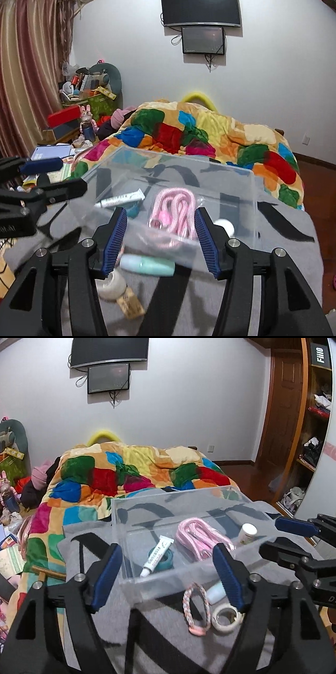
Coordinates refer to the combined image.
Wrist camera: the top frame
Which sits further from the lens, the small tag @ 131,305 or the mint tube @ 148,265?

the mint tube

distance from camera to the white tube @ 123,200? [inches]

9.9in

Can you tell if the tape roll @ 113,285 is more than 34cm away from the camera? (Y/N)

N

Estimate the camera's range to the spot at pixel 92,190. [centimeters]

25.7cm

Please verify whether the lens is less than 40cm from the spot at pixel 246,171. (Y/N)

Y

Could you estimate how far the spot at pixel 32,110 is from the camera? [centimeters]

119.0cm

